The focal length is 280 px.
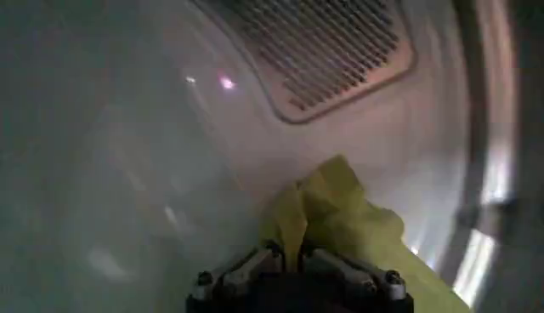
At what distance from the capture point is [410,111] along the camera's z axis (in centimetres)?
19.8

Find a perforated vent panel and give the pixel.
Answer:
(319, 42)

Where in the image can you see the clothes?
(344, 208)

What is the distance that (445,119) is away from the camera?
0.202m
